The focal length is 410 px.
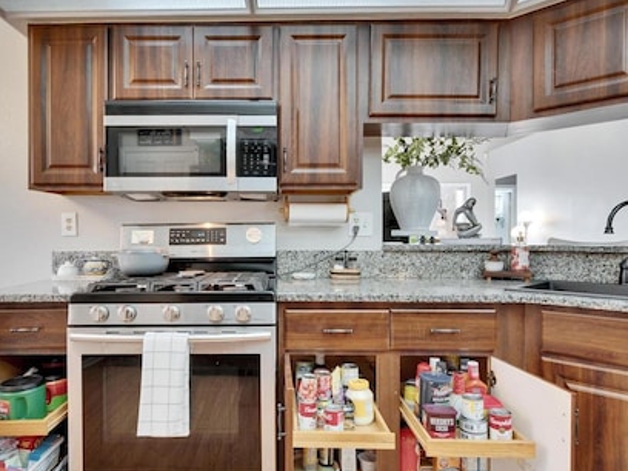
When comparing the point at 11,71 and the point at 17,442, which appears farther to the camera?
the point at 11,71

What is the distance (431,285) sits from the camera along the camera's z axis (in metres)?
1.83

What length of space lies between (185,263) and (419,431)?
4.09 feet

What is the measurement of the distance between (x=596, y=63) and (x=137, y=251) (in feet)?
6.60

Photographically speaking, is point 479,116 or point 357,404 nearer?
point 357,404

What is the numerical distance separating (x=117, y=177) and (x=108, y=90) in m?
0.40

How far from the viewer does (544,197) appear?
4.14 metres

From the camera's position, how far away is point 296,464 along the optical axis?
1.65 m

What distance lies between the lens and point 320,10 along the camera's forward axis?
172cm

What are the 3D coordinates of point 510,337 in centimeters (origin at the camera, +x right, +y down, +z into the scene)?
(71, 38, 159)

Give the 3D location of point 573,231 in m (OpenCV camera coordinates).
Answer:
(2.24, -0.02, 3.87)

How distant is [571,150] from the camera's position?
374cm

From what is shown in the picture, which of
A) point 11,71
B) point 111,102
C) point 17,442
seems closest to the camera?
point 17,442

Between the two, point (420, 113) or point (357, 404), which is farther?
point (420, 113)

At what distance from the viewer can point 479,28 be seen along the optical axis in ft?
6.12

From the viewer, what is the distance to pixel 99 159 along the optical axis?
173cm

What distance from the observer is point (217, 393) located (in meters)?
1.41

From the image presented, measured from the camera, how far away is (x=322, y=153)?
5.94 feet

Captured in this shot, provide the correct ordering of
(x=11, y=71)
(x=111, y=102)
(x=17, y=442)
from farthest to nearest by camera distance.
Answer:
(x=11, y=71) → (x=111, y=102) → (x=17, y=442)

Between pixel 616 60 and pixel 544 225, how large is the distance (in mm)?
2745

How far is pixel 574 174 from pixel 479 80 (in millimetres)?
2399

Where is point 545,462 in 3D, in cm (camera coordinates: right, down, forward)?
(68, 68, 127)

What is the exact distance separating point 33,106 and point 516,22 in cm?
210
